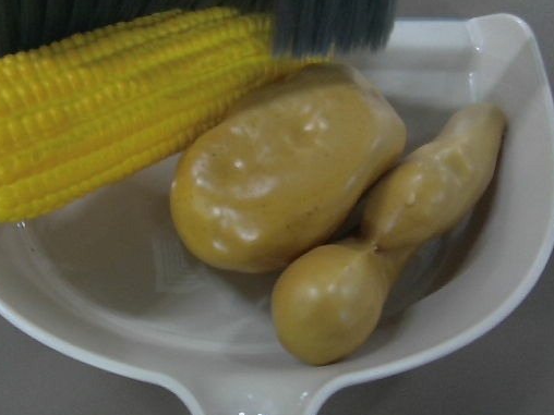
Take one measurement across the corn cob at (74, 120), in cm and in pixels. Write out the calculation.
Real size ≈ 4.7 cm
Edge pixels: (44, 45), (100, 185)
Size in pixels = √((100 − 44)² + (185 − 45)²) = 151 px
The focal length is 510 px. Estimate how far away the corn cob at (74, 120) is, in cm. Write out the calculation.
Depth = focal length × real size / size in pixels = 510 × 4.7 / 151 = 15.9 cm
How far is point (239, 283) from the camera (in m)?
0.204
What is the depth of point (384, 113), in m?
0.176
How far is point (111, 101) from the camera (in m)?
0.165
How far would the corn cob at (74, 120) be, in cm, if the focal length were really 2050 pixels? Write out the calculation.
Depth = focal length × real size / size in pixels = 2050 × 4.7 / 151 = 63.8 cm
